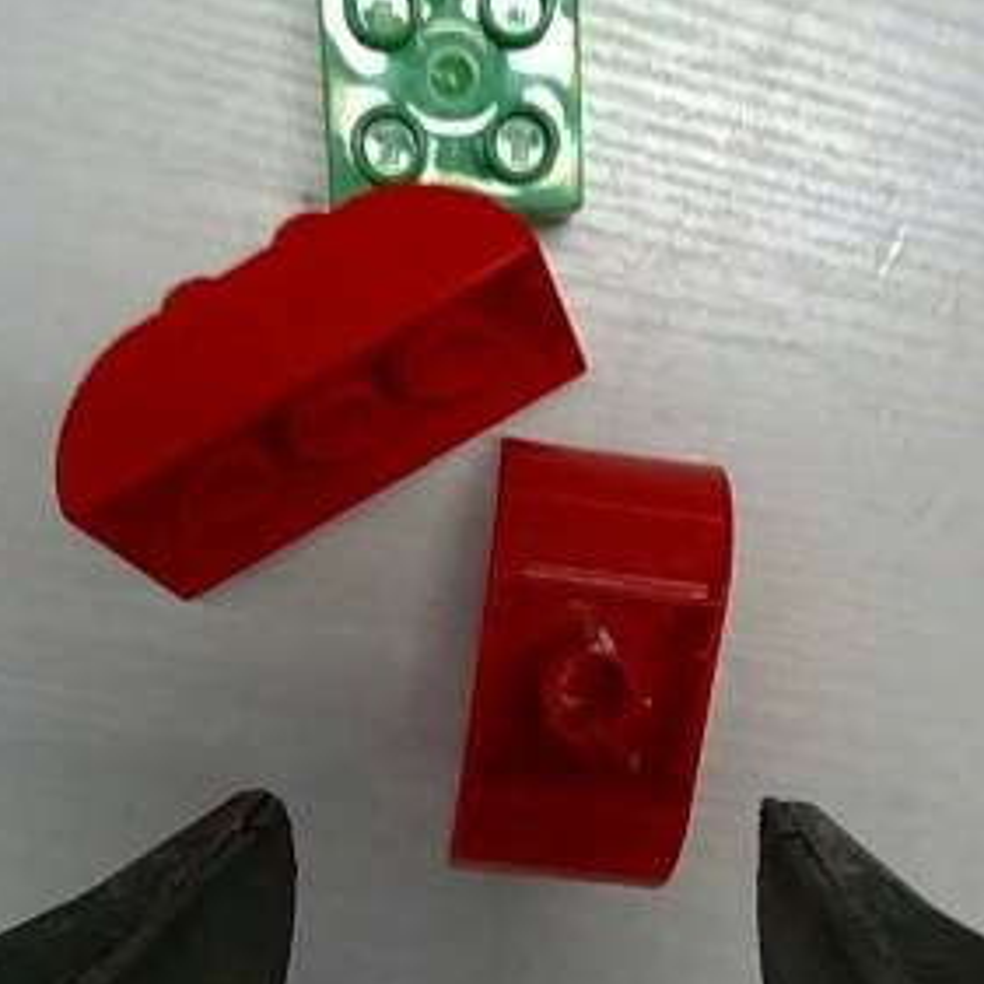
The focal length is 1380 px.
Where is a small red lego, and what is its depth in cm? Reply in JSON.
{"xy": [302, 379], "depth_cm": 16.1}
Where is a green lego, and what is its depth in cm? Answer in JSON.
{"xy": [449, 33], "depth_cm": 16.6}
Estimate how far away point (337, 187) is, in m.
0.169
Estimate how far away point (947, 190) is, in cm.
19.4
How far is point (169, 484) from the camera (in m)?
0.165
